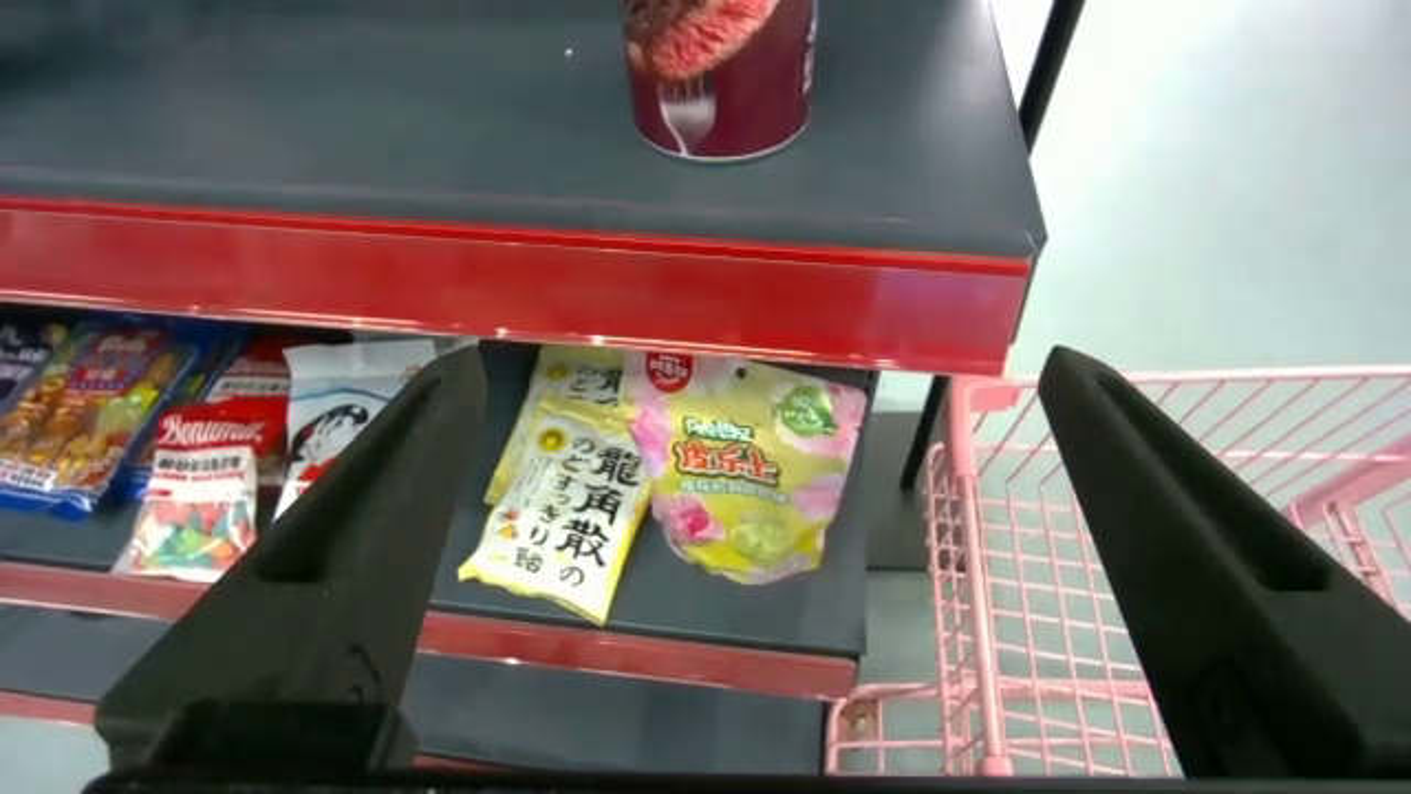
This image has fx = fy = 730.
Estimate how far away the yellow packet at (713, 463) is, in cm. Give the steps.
Actual span ~ 15.1 cm
Opposite edges: (638, 443), (840, 497)
Apparent span = sqrt((840 - 638)**2 + (497 - 443)**2) = 209 px
Distance = focal length * actual span / apparent span = 730 * 15.1 / 209 = 52.7 cm
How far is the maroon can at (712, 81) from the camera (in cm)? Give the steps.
Actual span ~ 5.9 cm
Opposite edges: (631, 81), (810, 81)
Apparent span = 810 - 631 = 179 px
Distance = focal length * actual span / apparent span = 730 * 5.9 / 179 = 24.1 cm
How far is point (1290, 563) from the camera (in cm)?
8.0
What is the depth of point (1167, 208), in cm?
166.3
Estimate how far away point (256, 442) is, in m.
0.648
